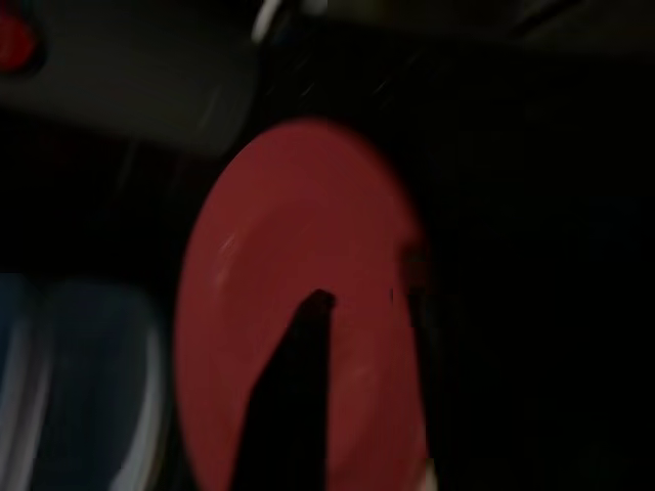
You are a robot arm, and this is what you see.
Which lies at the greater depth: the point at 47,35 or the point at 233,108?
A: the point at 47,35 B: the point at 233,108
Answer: B
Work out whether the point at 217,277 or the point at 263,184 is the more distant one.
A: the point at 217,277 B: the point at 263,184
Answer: A
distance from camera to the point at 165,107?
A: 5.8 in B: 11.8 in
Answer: B
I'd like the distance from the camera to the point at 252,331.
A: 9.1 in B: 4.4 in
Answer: A
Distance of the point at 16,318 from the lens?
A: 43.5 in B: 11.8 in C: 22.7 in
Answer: B
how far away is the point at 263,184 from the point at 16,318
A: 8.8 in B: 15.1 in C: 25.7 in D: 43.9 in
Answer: A
